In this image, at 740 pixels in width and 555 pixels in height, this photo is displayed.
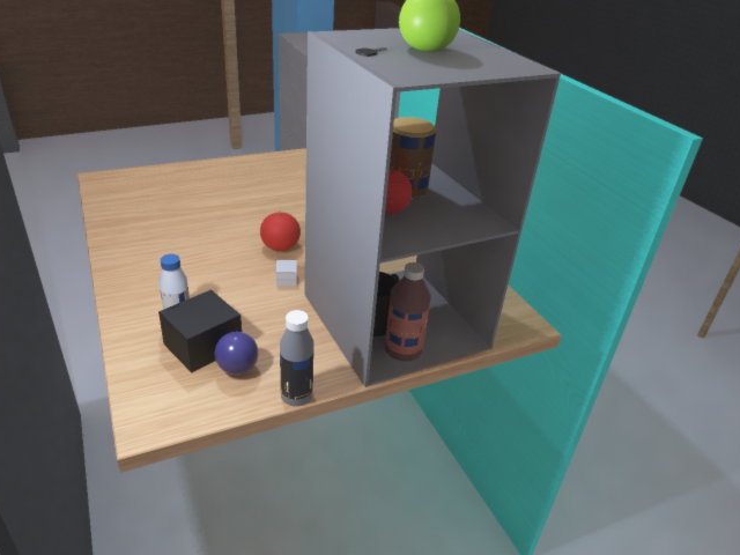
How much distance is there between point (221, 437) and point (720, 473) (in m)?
1.687

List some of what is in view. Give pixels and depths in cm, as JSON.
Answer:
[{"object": "box", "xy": [198, 328], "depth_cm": 91.1}, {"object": "can", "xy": [413, 152], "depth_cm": 90.1}, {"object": "ball", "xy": [236, 353], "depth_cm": 89.3}, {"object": "bottle", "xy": [407, 315], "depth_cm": 92.5}]

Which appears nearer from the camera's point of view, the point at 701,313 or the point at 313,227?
the point at 313,227

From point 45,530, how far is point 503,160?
95.6 centimetres

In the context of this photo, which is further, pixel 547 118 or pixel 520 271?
pixel 520 271

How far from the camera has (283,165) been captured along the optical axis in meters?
1.571

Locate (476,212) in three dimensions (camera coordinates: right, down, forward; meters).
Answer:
(0.166, -0.101, 0.932)

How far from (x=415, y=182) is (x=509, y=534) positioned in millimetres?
1134

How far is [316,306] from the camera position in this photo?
106.9 cm

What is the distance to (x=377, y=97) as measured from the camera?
704 mm

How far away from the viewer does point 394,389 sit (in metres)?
0.958

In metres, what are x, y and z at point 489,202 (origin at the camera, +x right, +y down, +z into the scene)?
(0.188, -0.117, 0.944)

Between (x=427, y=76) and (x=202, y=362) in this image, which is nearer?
(x=427, y=76)

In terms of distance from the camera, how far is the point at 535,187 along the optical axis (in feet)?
4.139

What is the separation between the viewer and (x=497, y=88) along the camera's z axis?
872mm

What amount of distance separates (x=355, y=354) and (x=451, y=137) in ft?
1.292

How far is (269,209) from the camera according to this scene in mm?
1373

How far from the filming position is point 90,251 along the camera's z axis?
1.183 m
